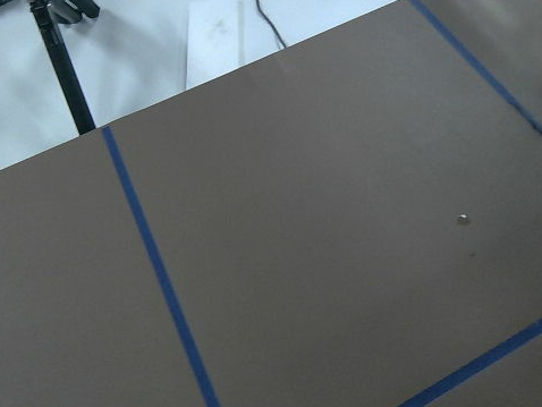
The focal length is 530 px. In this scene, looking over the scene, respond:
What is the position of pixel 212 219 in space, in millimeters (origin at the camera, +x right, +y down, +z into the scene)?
(-57, 15, 521)

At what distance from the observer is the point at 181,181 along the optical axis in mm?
545

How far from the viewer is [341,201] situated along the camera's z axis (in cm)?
51.6

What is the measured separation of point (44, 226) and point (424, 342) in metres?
0.38

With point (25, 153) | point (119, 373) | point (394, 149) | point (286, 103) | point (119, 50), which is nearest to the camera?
point (119, 373)

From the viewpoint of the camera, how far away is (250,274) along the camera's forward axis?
1.604 ft

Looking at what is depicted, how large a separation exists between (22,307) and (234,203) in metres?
0.21

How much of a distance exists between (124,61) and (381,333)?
0.55 metres

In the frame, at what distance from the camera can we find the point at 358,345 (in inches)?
17.67

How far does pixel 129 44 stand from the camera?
794 mm

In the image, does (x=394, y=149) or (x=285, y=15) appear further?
(x=285, y=15)

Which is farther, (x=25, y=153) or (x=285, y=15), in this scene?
(x=285, y=15)

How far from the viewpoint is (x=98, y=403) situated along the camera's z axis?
0.45 meters

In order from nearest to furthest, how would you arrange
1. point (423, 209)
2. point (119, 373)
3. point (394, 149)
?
1. point (119, 373)
2. point (423, 209)
3. point (394, 149)

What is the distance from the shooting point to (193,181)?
1.784 feet

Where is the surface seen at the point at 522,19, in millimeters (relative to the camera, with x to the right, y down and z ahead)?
(299, -219, 606)

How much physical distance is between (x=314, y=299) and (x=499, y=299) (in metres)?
0.16

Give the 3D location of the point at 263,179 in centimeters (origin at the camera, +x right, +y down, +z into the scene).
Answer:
(-0.7, -2.4, 53.7)

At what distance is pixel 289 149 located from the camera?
0.55 m

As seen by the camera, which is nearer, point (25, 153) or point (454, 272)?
point (454, 272)

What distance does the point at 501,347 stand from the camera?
43.6cm

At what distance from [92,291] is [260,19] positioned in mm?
488

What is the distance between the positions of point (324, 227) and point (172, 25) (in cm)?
46.7
